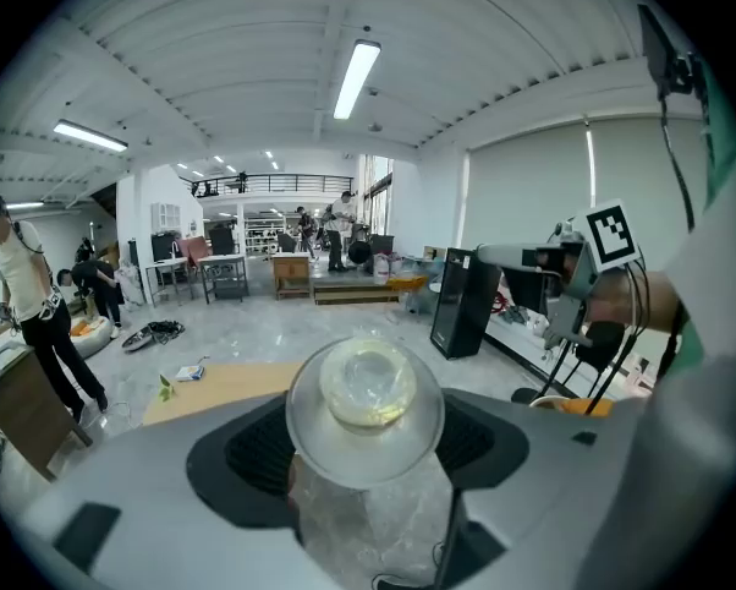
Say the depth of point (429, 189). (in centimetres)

298.2 centimetres

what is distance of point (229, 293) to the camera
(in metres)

2.841 metres

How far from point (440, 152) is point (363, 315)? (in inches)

116.0 inches

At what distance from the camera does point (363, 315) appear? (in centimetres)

262.2 centimetres

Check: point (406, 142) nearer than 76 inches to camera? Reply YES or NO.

NO

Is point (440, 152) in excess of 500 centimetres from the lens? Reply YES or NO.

NO

